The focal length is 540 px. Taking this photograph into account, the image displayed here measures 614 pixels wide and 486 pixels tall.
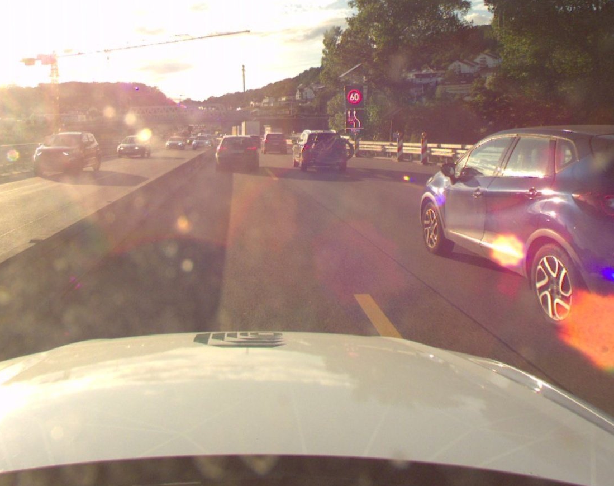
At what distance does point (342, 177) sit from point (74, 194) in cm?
875

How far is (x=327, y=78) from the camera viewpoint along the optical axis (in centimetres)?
7512

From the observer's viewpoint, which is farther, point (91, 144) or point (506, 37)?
point (506, 37)

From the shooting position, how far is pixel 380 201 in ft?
39.2

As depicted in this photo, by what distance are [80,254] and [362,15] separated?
214 ft

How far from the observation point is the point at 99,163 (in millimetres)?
22034

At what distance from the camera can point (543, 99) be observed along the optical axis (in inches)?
2466

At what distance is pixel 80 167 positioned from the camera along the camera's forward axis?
19514 millimetres

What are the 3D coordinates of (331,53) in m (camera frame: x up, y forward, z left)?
(24.89, 70.91, -3.27)

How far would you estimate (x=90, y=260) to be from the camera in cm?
588

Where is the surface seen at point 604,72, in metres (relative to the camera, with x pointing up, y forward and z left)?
(18.69, 62.04, -32.25)

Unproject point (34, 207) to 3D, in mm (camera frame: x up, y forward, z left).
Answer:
(659, 10705, 5657)

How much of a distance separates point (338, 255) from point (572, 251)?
9.88ft

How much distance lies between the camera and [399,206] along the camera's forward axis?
37.2ft

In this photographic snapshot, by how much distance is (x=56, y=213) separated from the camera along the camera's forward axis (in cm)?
990

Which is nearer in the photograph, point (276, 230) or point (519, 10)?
point (276, 230)

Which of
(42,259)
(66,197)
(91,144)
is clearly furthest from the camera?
(91,144)

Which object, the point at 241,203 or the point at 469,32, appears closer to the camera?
the point at 241,203

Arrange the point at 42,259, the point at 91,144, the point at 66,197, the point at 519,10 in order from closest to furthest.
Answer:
the point at 42,259 → the point at 66,197 → the point at 91,144 → the point at 519,10

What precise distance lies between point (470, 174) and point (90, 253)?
14.0 ft

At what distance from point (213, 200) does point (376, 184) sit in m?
5.48

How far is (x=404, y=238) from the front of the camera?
798 cm

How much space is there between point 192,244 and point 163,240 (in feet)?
1.59
